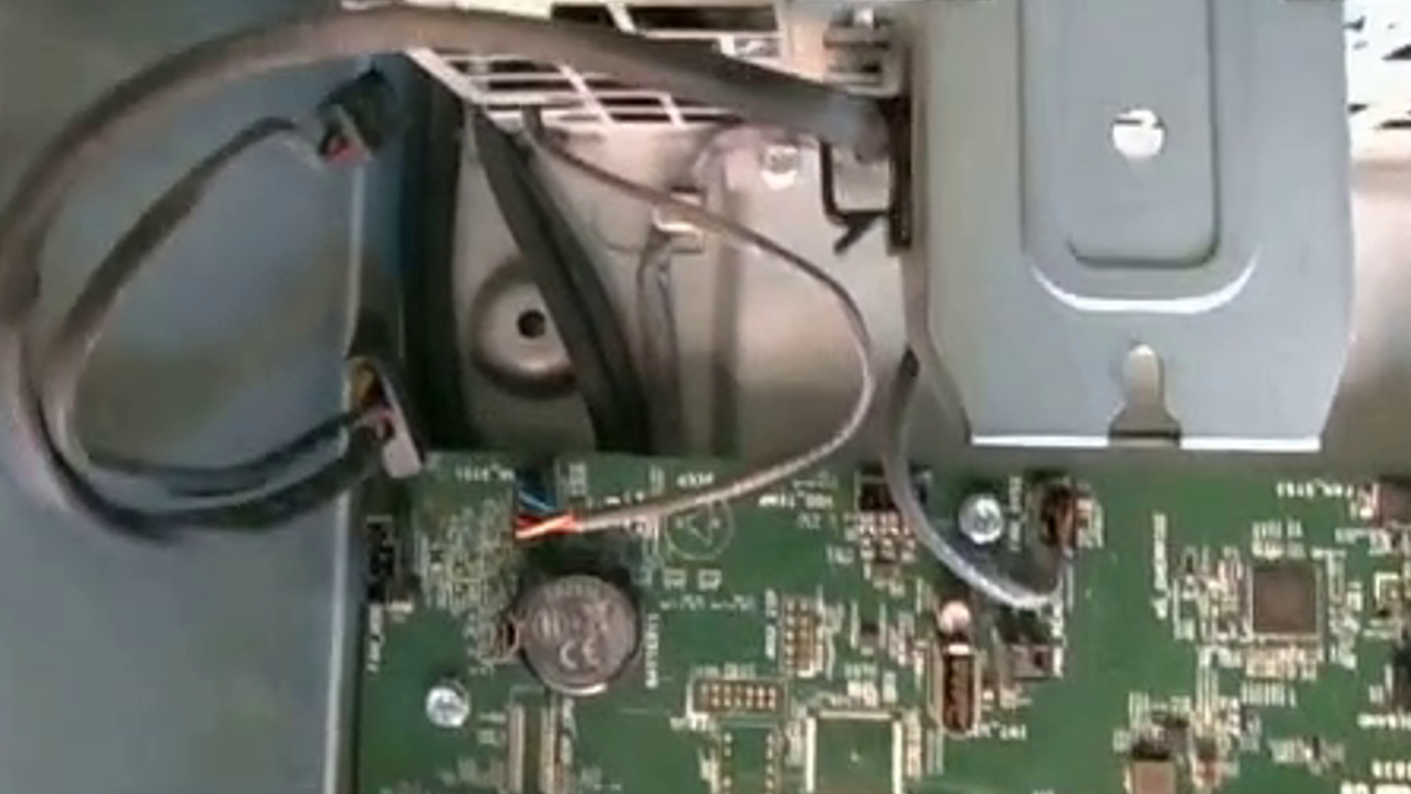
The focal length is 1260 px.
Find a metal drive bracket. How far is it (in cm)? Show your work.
Position in the image: (1134, 105)
Edge pixels: (919, 93), (1342, 93)
Span in pixels = 1342 − 919 = 423 px
Physical span ≈ 4.9 cm
Distance = focal length × physical span ÷ span in pixels = 1260 × 4.9 ÷ 423 = 14.6 cm
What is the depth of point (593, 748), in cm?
22.1
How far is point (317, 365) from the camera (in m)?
0.206
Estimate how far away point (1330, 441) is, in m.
0.231
